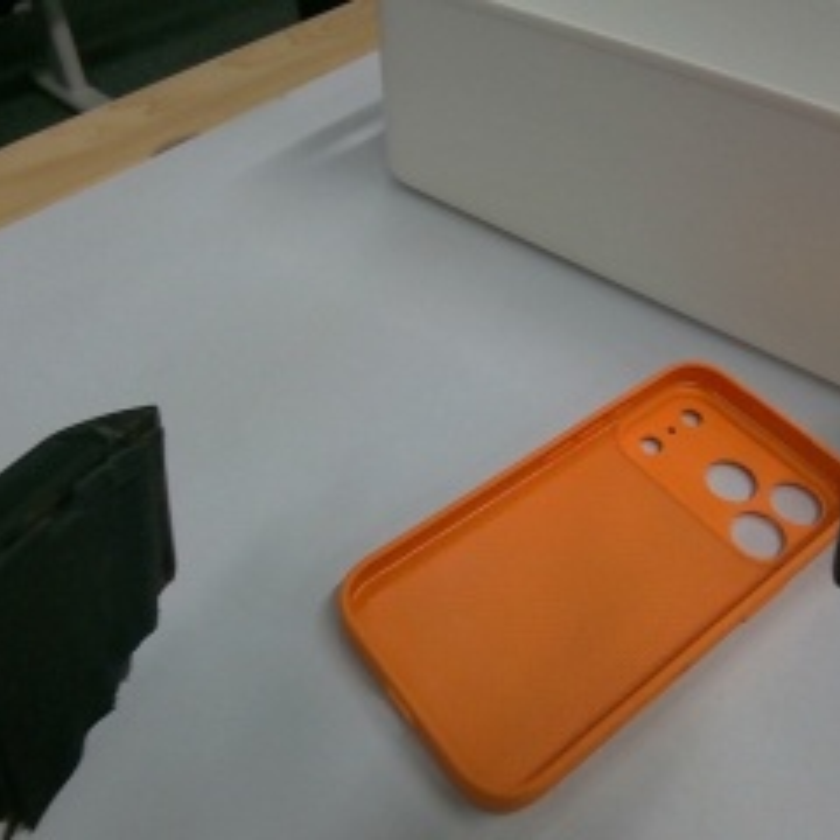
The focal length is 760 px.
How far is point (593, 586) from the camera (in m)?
0.218
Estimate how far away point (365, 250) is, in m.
0.319
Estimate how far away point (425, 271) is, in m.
0.310
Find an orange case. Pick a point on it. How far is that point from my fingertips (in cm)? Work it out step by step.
Where the fingertips would meet: pixel (499, 471), depth: about 11.4 cm
Orange case: pixel (533, 610), depth: about 21.2 cm
Ahead = object depth - fingertip depth = 21.2 - 11.4 = 9.8 cm
Right of the fingertips: about 1.8 cm
Down from the fingertips: about 4.5 cm
Distance = sqrt(ahead^2 + right^2 + down^2) = sqrt(9.8^2 + 1.8^2 + 4.5^2) = 10.9 cm
